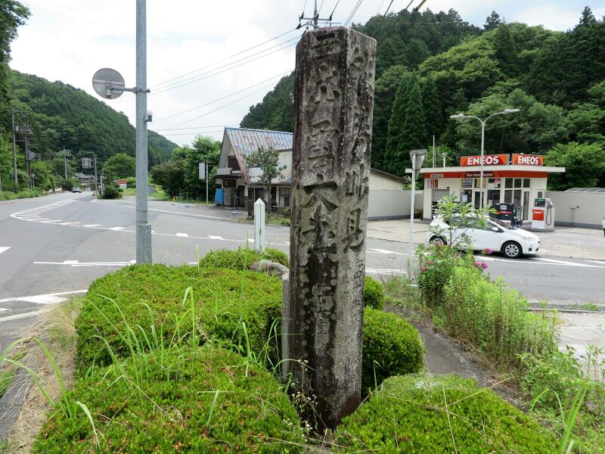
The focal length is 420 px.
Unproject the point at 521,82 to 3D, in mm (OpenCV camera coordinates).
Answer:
(21897, -14485, 42062)

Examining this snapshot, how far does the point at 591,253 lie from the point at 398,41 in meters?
45.5

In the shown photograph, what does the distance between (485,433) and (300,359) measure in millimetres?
1119

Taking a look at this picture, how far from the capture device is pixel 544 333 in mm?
4145

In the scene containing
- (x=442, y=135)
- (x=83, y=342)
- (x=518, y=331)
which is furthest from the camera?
(x=442, y=135)

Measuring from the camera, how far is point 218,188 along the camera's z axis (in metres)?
43.2

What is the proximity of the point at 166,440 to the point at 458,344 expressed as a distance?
13.2 feet

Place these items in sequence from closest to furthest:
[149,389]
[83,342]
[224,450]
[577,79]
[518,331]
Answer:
1. [224,450]
2. [149,389]
3. [83,342]
4. [518,331]
5. [577,79]

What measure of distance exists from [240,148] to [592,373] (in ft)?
109

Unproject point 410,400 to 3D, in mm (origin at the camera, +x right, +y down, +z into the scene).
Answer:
(554, 891, 2160)

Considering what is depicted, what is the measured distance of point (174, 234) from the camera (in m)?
17.4

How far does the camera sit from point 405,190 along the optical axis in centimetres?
3334

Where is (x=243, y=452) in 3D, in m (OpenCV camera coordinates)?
(-0.24, 0.93, 1.72)

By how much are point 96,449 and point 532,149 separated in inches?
1674

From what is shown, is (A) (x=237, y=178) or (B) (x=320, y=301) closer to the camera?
(B) (x=320, y=301)

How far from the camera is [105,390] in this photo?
2.11 metres

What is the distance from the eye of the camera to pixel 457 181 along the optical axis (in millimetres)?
28172

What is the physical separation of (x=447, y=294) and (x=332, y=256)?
3.47m

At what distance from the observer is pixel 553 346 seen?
4.06m

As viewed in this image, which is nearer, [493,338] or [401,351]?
[401,351]

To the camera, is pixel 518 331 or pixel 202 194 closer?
pixel 518 331

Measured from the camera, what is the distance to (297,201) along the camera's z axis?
2.63 meters

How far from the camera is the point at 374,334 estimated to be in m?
3.29
